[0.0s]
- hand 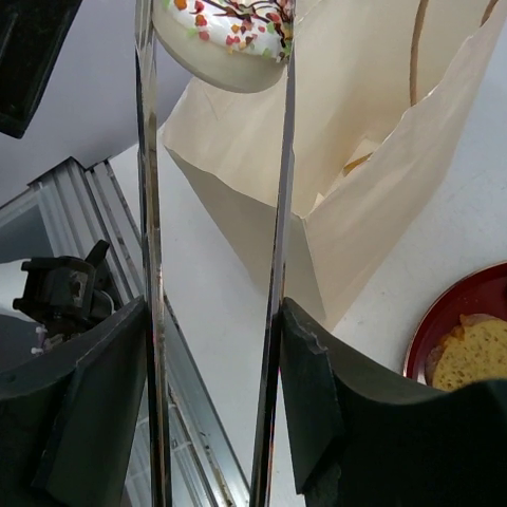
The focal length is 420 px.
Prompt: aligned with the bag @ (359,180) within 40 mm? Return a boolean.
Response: false

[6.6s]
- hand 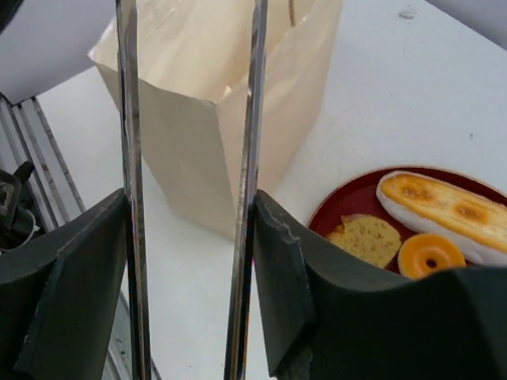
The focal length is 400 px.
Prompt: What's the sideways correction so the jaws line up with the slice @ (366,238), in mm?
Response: right: 201

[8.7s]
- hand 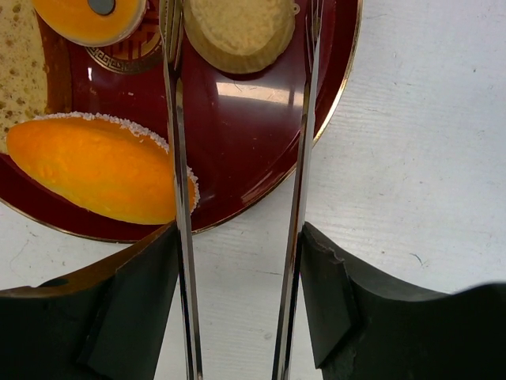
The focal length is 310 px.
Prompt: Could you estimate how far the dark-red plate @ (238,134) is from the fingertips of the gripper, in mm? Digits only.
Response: 92

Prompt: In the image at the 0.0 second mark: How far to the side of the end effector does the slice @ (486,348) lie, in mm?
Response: right: 265

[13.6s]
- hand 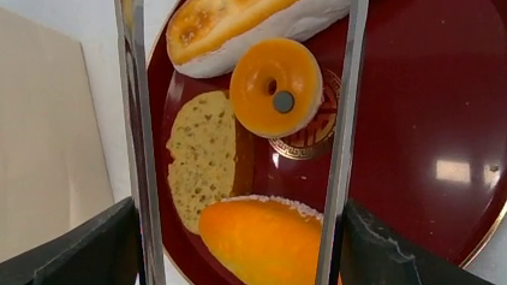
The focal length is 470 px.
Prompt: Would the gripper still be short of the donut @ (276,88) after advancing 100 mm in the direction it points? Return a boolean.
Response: true

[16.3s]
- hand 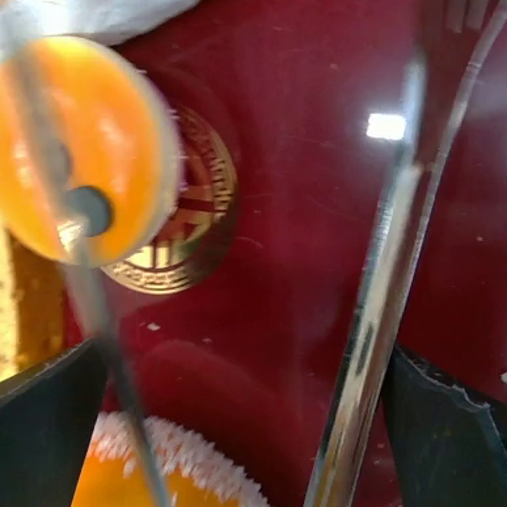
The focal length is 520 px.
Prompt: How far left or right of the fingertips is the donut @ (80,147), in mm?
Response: left: 48

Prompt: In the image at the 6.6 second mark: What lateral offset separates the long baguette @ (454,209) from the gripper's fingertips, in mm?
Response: right: 297

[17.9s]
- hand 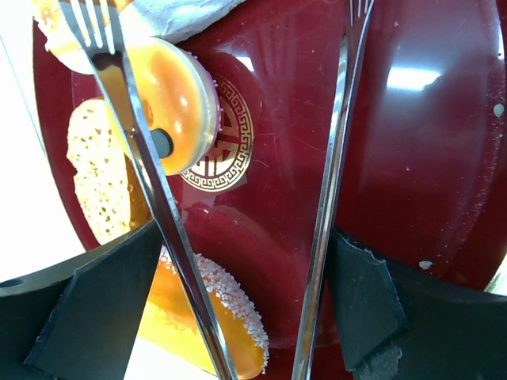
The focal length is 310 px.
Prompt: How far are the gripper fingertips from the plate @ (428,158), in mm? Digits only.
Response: 86

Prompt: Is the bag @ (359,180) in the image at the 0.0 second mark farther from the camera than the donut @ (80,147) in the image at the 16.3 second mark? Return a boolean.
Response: true

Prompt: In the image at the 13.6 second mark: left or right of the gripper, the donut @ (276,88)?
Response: right

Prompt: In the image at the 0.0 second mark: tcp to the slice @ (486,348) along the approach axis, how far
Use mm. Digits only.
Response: 114

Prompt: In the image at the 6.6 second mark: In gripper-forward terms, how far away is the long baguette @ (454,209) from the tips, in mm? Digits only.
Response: 162

